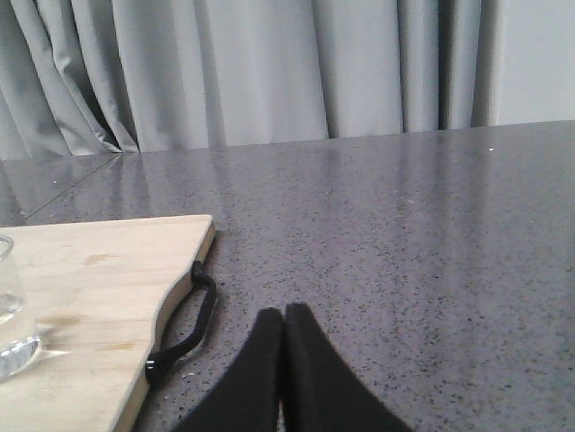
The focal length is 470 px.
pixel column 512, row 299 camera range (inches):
11
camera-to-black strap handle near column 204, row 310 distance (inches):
11
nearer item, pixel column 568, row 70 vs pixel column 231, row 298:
pixel column 231, row 298
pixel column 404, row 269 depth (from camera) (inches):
13
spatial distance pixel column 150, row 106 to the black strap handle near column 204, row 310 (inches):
20
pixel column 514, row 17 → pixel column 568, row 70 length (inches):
4
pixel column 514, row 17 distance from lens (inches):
25
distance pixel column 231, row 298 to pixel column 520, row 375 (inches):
7
